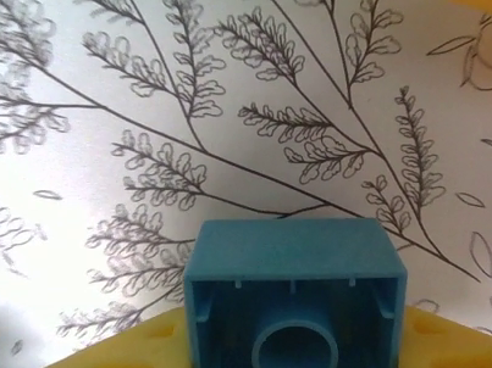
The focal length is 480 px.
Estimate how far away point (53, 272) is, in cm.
9.7
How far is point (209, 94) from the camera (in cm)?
9.1
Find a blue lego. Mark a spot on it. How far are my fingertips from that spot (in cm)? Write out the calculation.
Where the fingertips would meet: at (291, 332), depth ≈ 9.3 cm
Blue lego: at (294, 300), depth ≈ 7.6 cm
Forward = object depth − fingertip depth = 7.6 − 9.3 = -1.7 cm
Right of the fingertips ≈ 0.0 cm
Down from the fingertips ≈ -1.2 cm
Total distance = √(forward² + right² + down²) = √((-1.7)² + 0.0² + (-1.2)²) = 2.1 cm
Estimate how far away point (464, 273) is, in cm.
10.3
